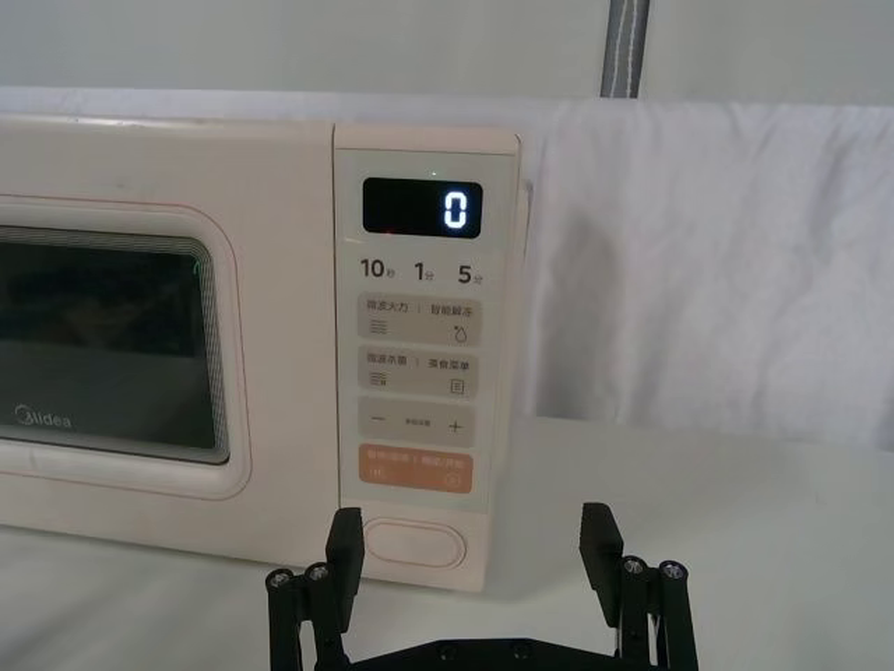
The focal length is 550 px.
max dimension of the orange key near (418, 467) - 6 centimetres
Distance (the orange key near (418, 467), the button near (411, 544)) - 5 centimetres
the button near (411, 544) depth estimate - 29 centimetres
